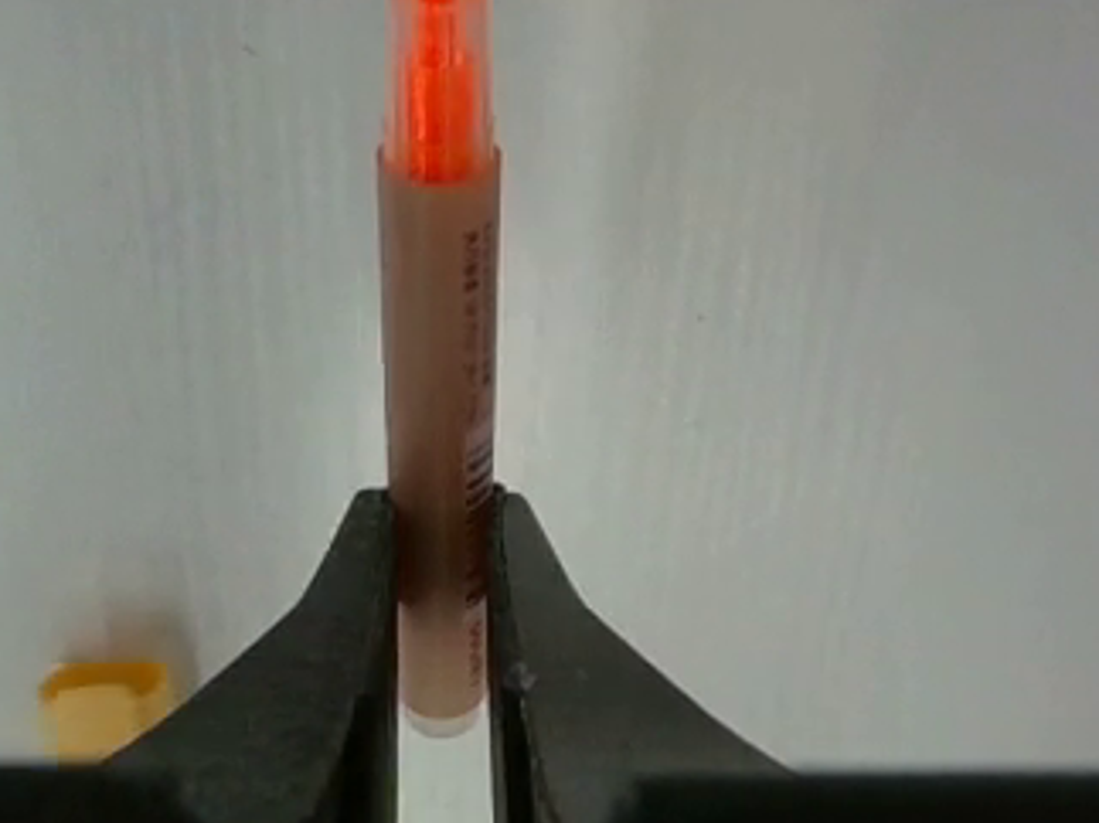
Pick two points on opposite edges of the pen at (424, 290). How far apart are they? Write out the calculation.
True size ≈ 1.0 cm
Endpoints: (382, 290), (495, 290)
Size in pixels = 495 - 382 = 113 px
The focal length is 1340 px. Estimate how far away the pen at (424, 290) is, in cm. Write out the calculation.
Distance = focal length × true size / size in pixels = 1340 × 1.0 / 113 = 11.9 cm
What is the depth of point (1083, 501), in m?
0.256
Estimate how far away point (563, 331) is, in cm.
23.3
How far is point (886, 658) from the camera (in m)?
0.265
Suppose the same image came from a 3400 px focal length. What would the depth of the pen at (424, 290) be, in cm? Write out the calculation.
Distance = focal length × true size / size in pixels = 3400 × 1.0 / 113 = 30.1 cm
